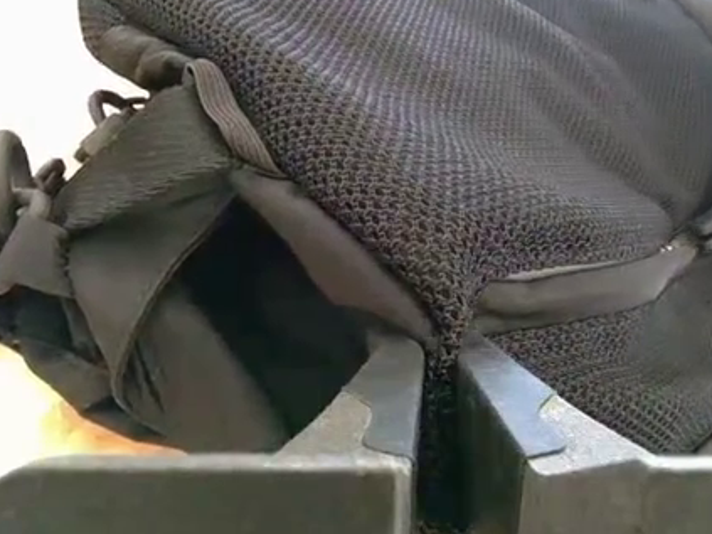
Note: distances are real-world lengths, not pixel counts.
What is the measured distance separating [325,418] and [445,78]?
111mm

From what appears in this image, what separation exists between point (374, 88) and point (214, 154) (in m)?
0.042

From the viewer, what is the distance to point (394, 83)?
0.138 metres

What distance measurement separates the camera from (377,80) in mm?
135

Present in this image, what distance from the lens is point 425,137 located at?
0.127 metres

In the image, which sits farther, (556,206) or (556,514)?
(556,206)

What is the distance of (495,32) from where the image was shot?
172 mm

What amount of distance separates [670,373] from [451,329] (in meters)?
0.100

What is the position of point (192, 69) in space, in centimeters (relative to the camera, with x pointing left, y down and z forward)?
(3.6, -4.3, 12.1)

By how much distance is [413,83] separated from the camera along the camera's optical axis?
0.142 m

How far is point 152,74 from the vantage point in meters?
0.128

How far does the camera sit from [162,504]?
0.118 ft

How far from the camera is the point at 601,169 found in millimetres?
178

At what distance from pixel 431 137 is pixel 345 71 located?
0.086ft

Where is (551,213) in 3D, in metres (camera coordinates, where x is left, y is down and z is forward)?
(-0.050, -0.014, 0.138)

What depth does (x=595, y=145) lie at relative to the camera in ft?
0.590

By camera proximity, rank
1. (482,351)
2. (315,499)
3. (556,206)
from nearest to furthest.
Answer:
(315,499), (482,351), (556,206)

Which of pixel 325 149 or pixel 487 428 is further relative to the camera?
pixel 325 149

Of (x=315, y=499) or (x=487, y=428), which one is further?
(x=487, y=428)

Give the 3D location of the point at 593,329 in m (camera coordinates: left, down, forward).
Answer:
(-0.065, 0.017, 0.147)

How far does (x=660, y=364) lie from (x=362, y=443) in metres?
0.133

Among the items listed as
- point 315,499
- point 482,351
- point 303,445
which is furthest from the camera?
point 482,351
